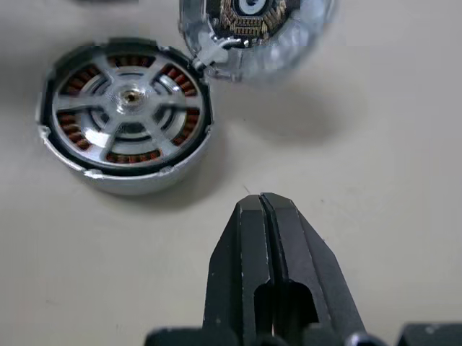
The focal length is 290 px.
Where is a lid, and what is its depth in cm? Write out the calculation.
Location: (242, 40)
Edges: (185, 40), (315, 40)
Size in pixels = 315 - 185 = 130 px
Actual size ≈ 6.9 cm
Depth = focal length · actual size / size in pixels = 290 · 6.9 / 130 = 15.4 cm
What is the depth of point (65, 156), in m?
0.15
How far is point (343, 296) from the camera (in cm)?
6.1
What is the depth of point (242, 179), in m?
0.18
